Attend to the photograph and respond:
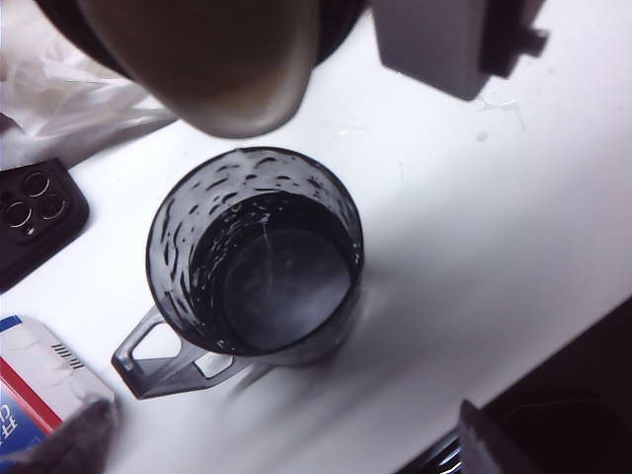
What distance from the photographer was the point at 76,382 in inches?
8.91

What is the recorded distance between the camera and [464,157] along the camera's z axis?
264 mm

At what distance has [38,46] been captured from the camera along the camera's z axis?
0.299 metres

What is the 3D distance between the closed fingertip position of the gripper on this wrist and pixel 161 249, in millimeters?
91

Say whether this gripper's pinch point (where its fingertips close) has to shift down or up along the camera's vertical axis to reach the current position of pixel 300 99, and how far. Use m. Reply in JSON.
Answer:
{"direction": "up", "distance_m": 0.064}

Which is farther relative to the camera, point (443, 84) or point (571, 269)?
point (571, 269)

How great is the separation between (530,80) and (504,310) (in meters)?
0.145

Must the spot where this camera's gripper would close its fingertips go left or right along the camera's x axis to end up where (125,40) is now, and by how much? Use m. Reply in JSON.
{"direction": "left", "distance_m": 0.023}

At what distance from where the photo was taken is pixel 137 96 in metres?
0.276

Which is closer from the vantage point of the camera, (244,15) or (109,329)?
(244,15)

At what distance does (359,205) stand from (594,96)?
157mm

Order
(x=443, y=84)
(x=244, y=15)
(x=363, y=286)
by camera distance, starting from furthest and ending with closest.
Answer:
1. (x=363, y=286)
2. (x=443, y=84)
3. (x=244, y=15)

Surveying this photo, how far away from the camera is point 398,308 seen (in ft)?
0.784

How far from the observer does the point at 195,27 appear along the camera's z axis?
0.236ft

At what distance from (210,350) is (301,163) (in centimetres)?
7.3

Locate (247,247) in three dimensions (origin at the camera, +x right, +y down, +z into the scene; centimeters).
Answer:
(-4.2, 0.5, 24.3)

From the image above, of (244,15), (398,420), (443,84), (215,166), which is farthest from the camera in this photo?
(398,420)

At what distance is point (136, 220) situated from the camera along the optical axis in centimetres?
26.7

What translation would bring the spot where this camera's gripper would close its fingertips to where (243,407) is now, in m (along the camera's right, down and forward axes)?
(-0.032, 0.048, 0.134)

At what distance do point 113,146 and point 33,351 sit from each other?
12.9 centimetres

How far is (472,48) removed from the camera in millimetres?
83

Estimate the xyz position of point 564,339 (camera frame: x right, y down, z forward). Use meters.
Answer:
(0.121, 0.051, 0.228)

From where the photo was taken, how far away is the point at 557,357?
22.5 centimetres

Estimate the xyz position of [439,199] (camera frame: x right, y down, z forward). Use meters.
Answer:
(0.066, -0.022, 0.257)

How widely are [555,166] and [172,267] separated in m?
0.215

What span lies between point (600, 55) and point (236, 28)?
0.947 feet

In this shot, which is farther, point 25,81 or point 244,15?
point 25,81
